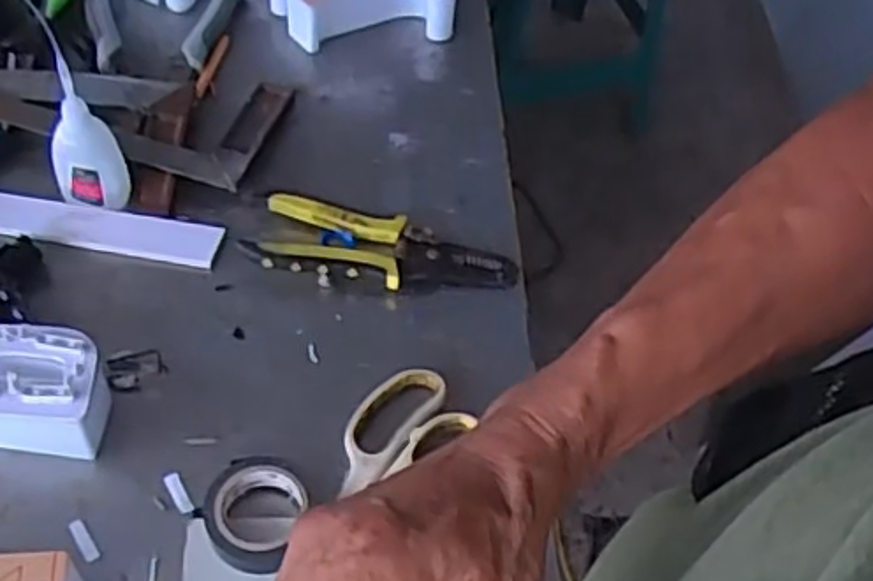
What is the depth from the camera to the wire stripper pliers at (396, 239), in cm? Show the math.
Edges: (262, 233), (514, 285)
True size across the view ~ 16.4 cm
Size in pixels = sqrt((514 - 262)**2 + (285 - 233)**2) = 257 px
Focal length ~ 990 px
Distance = focal length * true size / size in pixels = 990 * 16.4 / 257 = 63.2 cm
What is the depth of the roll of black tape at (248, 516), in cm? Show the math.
Edges: (278, 461), (226, 562)
True size across the view ~ 6.1 cm
Size in pixels = sqrt((278 - 226)**2 + (562 - 461)**2) = 114 px
Distance = focal length * true size / size in pixels = 990 * 6.1 / 114 = 53.0 cm
